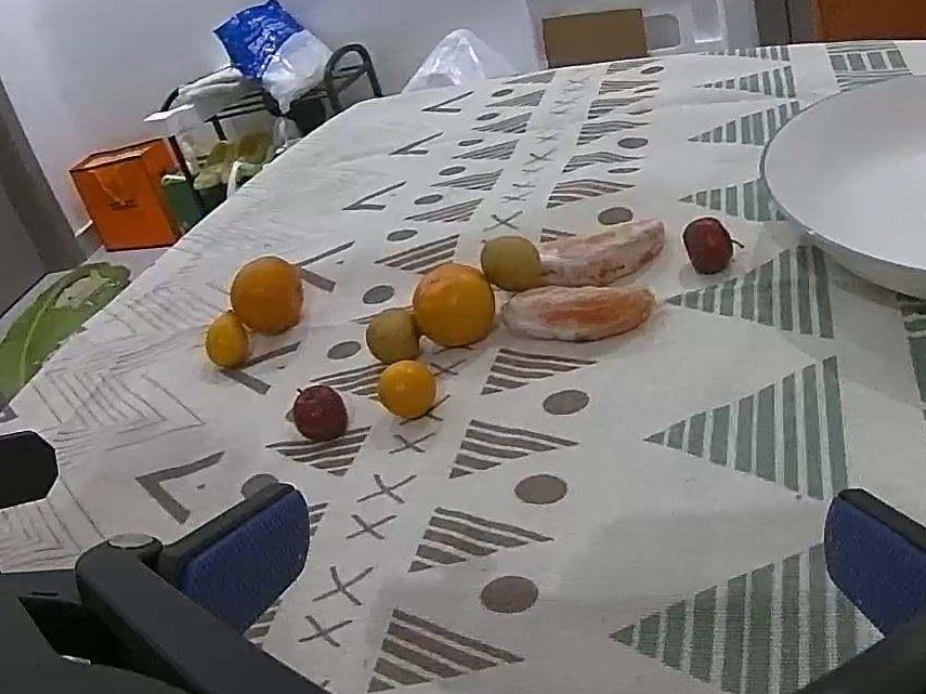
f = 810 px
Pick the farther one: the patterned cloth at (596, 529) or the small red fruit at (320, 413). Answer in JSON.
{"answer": "small red fruit"}

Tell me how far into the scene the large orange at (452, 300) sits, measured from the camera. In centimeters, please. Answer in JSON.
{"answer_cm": 37}

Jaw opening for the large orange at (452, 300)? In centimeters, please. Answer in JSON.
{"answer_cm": 4}

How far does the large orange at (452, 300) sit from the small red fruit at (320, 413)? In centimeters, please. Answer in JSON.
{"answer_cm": 8}

